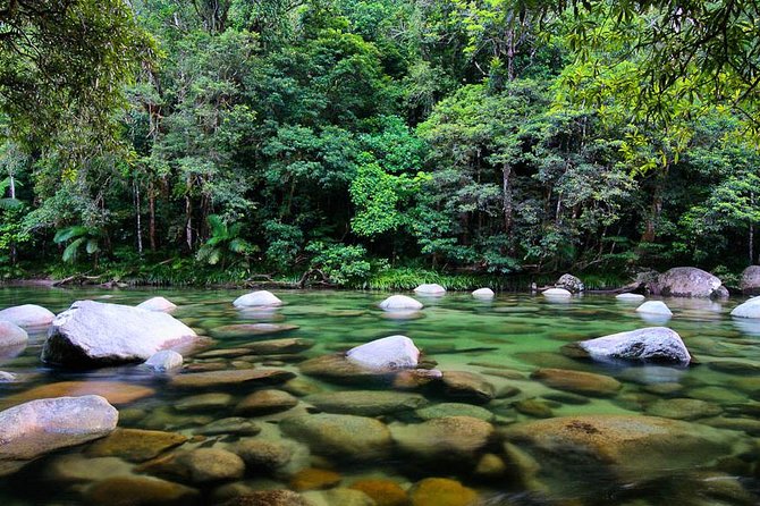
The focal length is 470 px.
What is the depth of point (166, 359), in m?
4.340
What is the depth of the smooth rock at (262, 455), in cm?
249.4
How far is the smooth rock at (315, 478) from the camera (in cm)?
223.4
